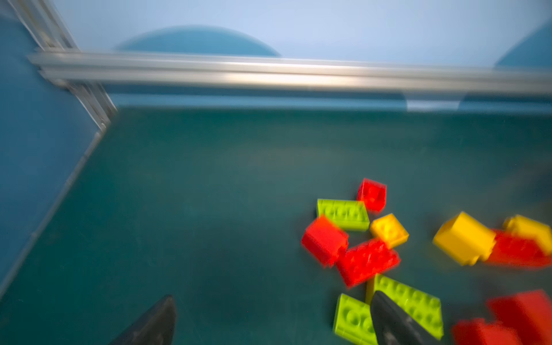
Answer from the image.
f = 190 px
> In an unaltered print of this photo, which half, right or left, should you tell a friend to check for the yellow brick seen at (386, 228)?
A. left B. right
B
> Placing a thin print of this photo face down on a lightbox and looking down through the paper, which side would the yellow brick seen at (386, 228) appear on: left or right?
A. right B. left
B
